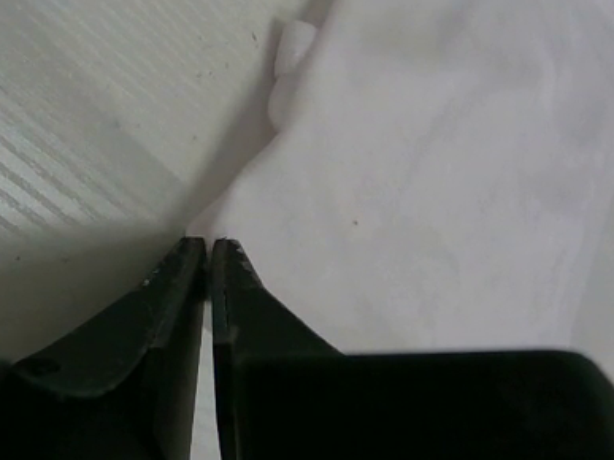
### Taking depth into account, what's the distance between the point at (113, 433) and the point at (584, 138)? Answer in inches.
~16.6in.

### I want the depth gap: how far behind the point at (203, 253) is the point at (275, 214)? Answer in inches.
~1.2in.

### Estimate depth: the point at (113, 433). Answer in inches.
~2.2in.

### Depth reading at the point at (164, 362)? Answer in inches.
~3.5in.

